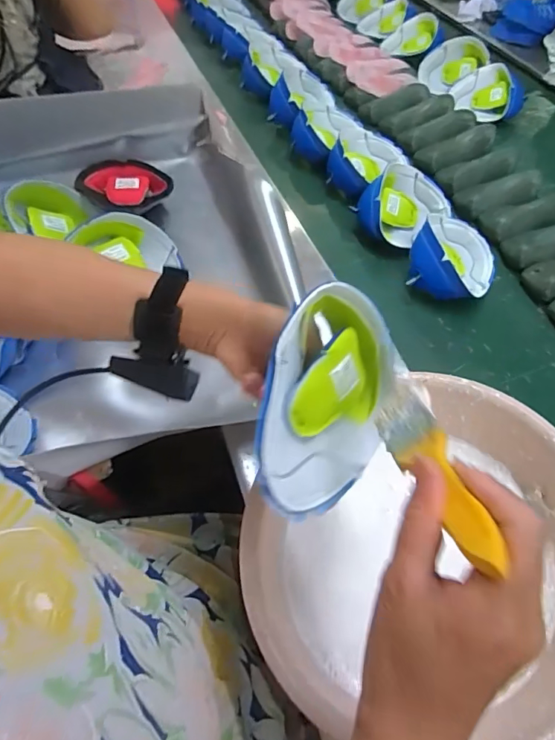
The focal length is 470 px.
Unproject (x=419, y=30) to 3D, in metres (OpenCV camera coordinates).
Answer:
(0.394, -0.927, 1.224)

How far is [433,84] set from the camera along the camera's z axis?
1.15 metres

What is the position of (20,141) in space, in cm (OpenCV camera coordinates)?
(-43.2, -39.5, 88.6)

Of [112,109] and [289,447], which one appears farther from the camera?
[112,109]

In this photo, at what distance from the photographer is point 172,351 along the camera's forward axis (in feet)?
1.36

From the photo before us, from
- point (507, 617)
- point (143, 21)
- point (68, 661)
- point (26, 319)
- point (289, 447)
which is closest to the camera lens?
point (507, 617)

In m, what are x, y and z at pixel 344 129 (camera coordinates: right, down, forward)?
(0.150, -0.514, 0.985)

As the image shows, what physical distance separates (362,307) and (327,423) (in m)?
0.09

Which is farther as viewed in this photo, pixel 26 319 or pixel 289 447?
pixel 26 319

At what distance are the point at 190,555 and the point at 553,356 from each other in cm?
56.2

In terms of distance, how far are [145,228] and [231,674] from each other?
0.58m

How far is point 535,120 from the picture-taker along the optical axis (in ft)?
3.37

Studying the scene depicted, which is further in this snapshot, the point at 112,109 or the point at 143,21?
the point at 143,21

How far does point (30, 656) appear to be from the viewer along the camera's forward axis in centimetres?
19.9

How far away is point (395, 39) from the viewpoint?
1276mm

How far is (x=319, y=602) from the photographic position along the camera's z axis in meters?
0.43

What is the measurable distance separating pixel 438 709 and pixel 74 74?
3.896 feet

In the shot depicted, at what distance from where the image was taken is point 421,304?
728 millimetres

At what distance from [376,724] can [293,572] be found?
0.813 feet

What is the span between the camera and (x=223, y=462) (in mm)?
707

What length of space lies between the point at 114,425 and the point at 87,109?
0.60 m

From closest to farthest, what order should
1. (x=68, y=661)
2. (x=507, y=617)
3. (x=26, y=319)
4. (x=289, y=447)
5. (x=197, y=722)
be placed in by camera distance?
(x=507, y=617)
(x=68, y=661)
(x=197, y=722)
(x=289, y=447)
(x=26, y=319)

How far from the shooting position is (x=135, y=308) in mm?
398
